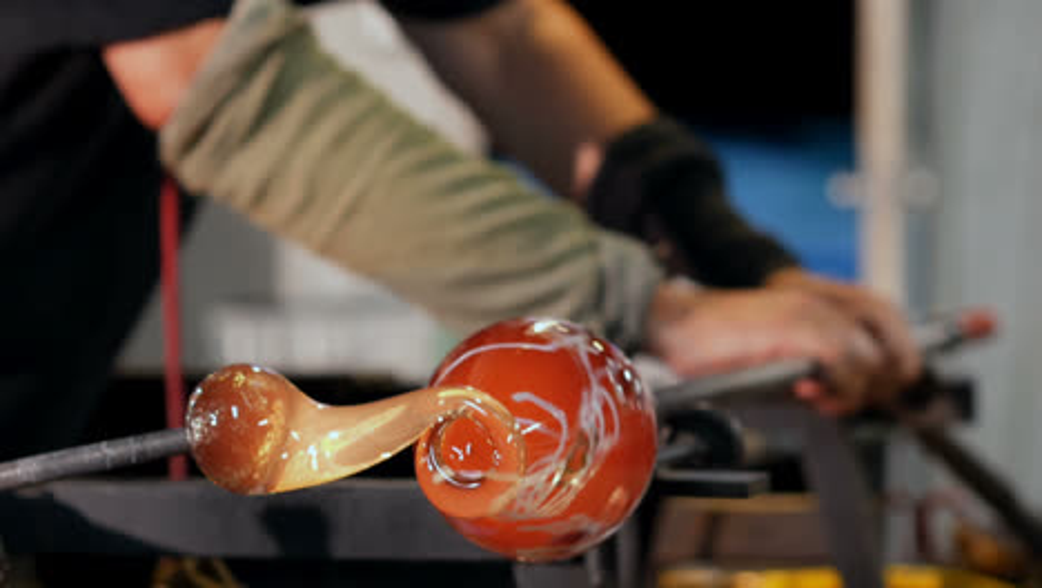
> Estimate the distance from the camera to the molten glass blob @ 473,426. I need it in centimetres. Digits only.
71.4
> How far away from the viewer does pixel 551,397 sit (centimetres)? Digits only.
73.2
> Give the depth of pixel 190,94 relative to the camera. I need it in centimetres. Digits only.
102.9
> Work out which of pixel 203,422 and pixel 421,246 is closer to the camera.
pixel 203,422
